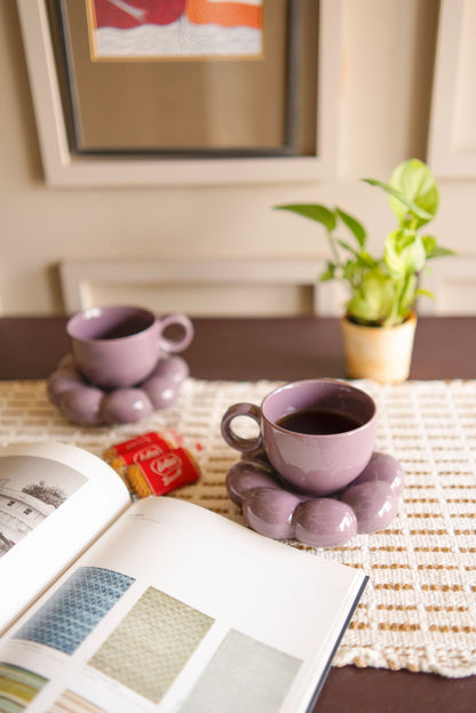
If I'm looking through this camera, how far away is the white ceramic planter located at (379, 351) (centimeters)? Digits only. 97.1
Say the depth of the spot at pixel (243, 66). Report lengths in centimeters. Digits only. 113.2
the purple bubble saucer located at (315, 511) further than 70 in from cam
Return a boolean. False
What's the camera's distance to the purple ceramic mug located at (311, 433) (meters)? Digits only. 0.793
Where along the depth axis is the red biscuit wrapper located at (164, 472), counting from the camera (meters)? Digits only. 0.825
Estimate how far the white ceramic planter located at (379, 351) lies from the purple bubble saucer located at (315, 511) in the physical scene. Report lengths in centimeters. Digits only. 28.9
